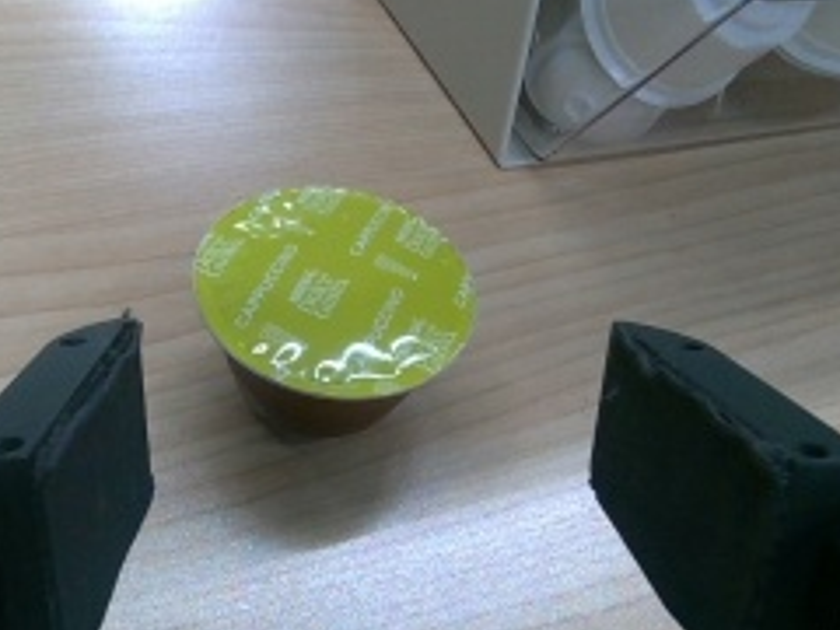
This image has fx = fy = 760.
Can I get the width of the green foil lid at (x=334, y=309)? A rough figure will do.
Roughly 5 cm.

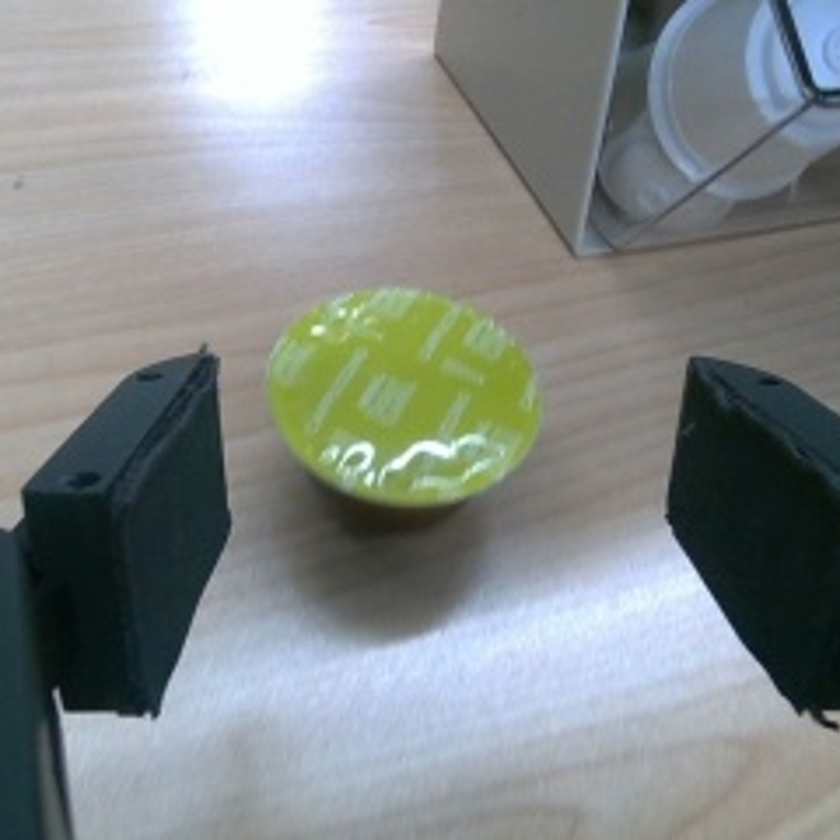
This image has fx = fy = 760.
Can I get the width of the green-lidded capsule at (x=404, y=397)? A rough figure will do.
Roughly 5 cm.

